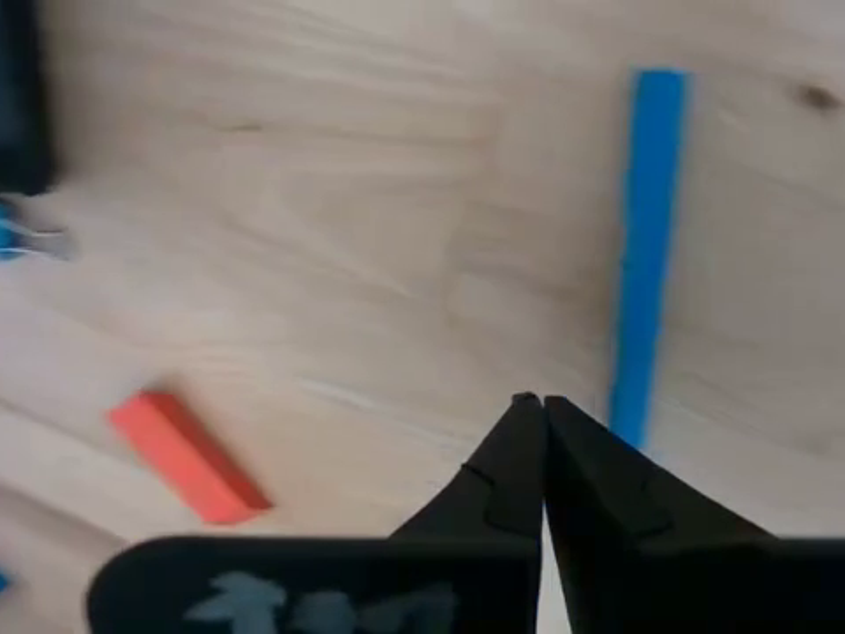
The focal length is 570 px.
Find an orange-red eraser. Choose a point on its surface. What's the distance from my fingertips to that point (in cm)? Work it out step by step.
Where the fingertips would meet: pixel (539, 417), depth ≈ 10.9 cm
Orange-red eraser: pixel (152, 420), depth ≈ 15.6 cm
Ahead = object depth - fingertip depth = 15.6 - 10.9 = 4.7 cm
Right of the fingertips ≈ -10.2 cm
Down from the fingertips ≈ 0.9 cm
Total distance = √(ahead² + right² + down²) = √(4.7² + (-10.2)² + 0.9²) = 11.3 cm
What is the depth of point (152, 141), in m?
0.12
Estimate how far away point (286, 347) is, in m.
0.14
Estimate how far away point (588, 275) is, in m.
0.11
